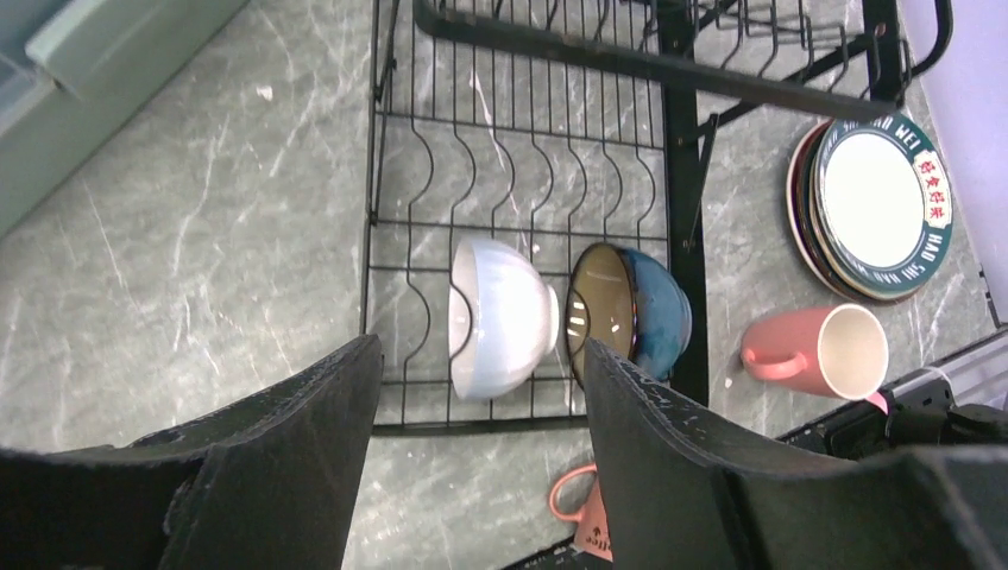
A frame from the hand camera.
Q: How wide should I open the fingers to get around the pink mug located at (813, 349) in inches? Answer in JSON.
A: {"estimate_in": 3}
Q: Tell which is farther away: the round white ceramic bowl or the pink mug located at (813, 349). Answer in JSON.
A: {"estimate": "pink mug"}
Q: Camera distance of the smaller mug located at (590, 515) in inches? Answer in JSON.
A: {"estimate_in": 17}
